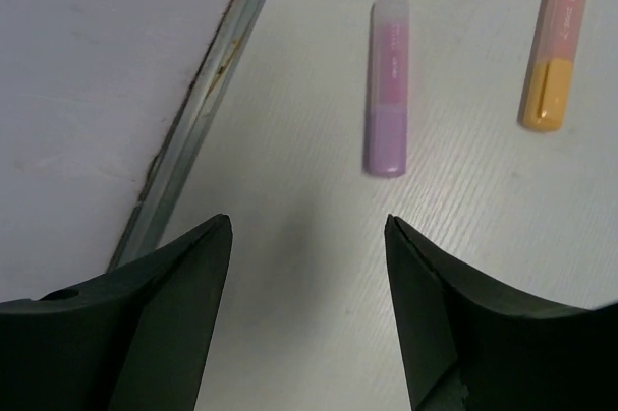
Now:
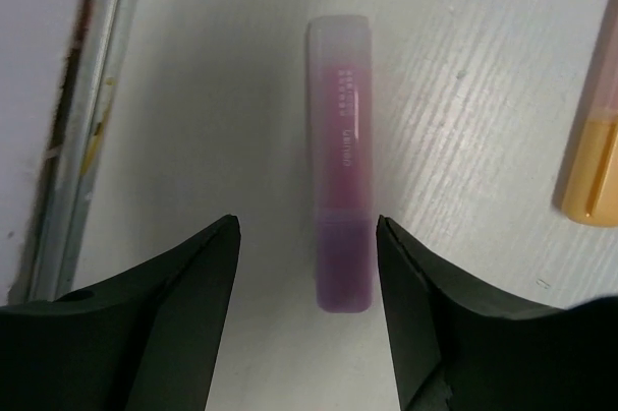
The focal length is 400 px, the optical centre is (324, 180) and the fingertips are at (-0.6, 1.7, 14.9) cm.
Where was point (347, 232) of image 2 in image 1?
[392, 118]
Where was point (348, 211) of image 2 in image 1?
[394, 105]
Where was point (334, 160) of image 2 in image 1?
[386, 74]
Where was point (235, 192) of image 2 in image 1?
[320, 101]
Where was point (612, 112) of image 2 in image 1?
[547, 58]
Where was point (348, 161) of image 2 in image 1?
[395, 75]
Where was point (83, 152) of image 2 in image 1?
[211, 81]
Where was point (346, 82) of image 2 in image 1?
[396, 31]
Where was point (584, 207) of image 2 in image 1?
[536, 114]
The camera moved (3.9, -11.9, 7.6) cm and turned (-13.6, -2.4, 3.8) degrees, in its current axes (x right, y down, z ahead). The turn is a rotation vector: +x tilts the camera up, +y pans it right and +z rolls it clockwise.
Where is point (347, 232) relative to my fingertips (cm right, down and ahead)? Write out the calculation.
Match in image 1: (392, 118)
Lens distortion: small
Without the rotation = (392, 118) rotated by (13.6, 2.4, -3.8) degrees = (407, 9)
Parallax in y = 9 - 232 = -223 px
Pixels from centre = 9 - 180 = -171 px
Depth = (focal length × move down - pixels from centre × move ahead) / parallax = (400 × (-11.9) - (-171) × 7.6) / (-223) = (-4760 - (-1299.6)) / (-223) = -3460.4 / (-223) = 15.5 cm
Right of the camera = (x - centre x) × depth / focal length = (347 - 324) × 15.5 / 400 = 0.9 cm
Down from the camera = (y - centre y) × depth / focal length = (232 - 180) × 15.5 / 400 = 2.0 cm
From the fingertips = (right, down, depth) - fingertips = (0.9, 2.0, 15.5) - (-0.6, 1.7, 14.9) = (1.5, 0.3, 0.6) cm
Is that point where the fingertips would close? yes
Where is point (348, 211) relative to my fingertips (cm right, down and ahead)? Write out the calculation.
Match in image 1: (394, 105)
Lens distortion: small
Without the rotation = (394, 105) rotated by (13.6, 2.4, -3.8) degrees = (409, -7)
Parallax in y = -7 - 211 = -218 px
Pixels from centre = -7 - 180 = -187 px
Depth = (focal length × move down - pixels from centre × move ahead) / parallax = (400 × (-11.9) - (-187) × 7.6) / (-218) = (-4760 - (-1421.2)) / (-218) = -3338.8 / (-218) = 15.3 cm
Right of the camera = (x - centre x) × depth / focal length = (348 - 324) × 15.3 / 400 = 0.9 cm
Down from the camera = (y - centre y) × depth / focal length = (211 - 180) × 15.3 / 400 = 1.2 cm
From the fingertips = (right, down, depth) - fingertips = (0.9, 1.2, 15.3) - (-0.6, 1.7, 14.9) = (1.5, -0.5, 0.4) cm
Is that point where the fingertips would close? maybe
